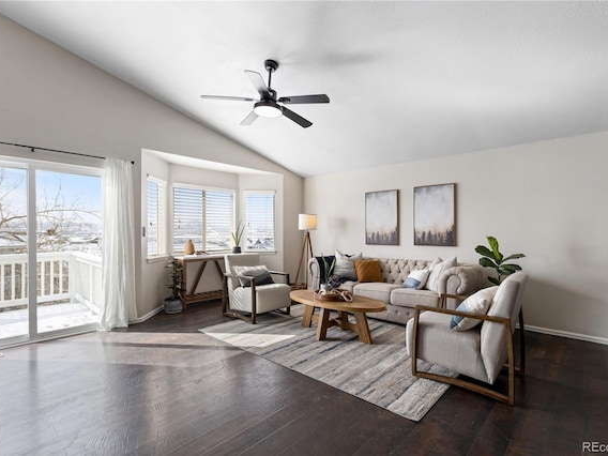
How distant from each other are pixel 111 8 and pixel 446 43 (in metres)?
3.28

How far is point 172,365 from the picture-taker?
3115 mm

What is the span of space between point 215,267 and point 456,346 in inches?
185

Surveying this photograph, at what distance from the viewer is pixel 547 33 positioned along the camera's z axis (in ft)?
8.02

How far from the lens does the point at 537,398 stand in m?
2.44

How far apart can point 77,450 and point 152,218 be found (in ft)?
13.3

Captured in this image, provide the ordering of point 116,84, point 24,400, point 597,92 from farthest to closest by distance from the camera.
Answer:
point 116,84 → point 597,92 → point 24,400

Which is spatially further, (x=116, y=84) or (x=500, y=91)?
(x=116, y=84)

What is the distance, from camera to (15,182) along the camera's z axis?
12.1 ft

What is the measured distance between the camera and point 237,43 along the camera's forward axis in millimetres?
3207

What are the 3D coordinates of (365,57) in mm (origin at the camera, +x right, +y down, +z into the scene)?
(624, -1719, 3071)

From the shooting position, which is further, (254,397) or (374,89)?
(374,89)

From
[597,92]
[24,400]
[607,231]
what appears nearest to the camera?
[24,400]

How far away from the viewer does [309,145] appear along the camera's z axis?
5.37 m

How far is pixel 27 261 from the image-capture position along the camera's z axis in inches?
147

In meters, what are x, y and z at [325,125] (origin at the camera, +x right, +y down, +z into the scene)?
(0.34, -1.55, 4.63)

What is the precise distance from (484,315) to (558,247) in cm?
237

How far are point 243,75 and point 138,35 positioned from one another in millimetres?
1172

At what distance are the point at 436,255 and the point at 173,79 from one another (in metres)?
4.70

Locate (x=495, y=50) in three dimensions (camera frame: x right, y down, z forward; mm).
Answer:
(1712, -1585, 2706)

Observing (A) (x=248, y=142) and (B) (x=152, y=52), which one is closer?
(B) (x=152, y=52)

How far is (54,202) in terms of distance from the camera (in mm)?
3991

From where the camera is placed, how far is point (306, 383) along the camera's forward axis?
107 inches
